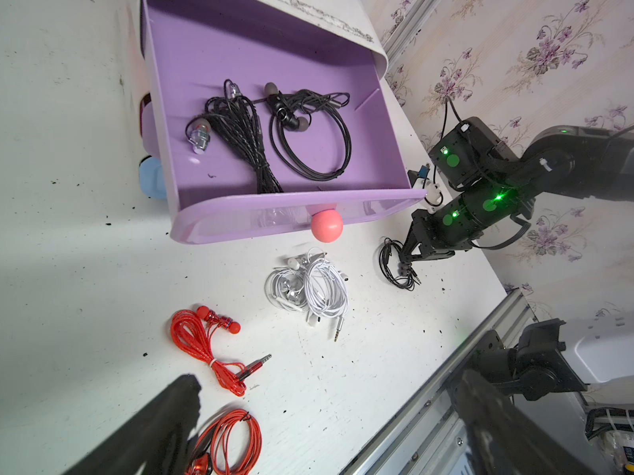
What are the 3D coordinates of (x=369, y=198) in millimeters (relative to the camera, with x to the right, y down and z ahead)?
(36, -25, 181)

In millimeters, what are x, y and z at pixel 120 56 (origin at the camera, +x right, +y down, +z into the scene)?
(-259, -226, 363)

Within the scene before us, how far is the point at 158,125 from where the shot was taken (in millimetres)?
146

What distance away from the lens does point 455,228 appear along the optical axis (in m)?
0.373

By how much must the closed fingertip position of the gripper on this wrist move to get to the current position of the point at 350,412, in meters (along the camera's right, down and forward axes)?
(0.037, 0.150, 0.229)

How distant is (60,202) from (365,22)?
327 mm

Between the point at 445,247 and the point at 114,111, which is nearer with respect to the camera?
the point at 114,111

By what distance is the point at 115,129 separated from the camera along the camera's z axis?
0.321 metres

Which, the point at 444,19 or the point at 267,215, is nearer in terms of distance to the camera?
the point at 267,215

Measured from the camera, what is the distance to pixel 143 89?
19.9 centimetres

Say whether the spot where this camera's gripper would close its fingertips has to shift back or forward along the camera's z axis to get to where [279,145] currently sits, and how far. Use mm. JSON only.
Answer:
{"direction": "forward", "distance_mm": 134}

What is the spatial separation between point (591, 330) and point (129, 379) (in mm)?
507

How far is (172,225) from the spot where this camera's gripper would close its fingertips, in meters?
0.105

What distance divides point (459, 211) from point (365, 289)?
172mm

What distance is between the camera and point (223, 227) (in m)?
0.155

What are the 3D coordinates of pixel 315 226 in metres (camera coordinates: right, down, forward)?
(-0.001, -0.008, 0.191)

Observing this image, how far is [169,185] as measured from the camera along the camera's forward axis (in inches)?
5.55

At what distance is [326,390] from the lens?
0.320m

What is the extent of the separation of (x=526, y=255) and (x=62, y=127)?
885 millimetres

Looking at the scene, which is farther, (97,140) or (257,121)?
(97,140)

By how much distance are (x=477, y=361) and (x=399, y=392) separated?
18.1cm

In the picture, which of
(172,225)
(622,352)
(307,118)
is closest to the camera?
(172,225)

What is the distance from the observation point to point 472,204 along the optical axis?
1.099 feet

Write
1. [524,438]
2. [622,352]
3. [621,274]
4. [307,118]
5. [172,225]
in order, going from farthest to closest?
[621,274] > [622,352] > [307,118] > [172,225] > [524,438]

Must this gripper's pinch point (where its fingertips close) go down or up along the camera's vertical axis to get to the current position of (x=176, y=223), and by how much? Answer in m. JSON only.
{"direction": "up", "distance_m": 0.056}

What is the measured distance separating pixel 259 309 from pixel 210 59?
236mm

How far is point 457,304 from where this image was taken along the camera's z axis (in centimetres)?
51.3
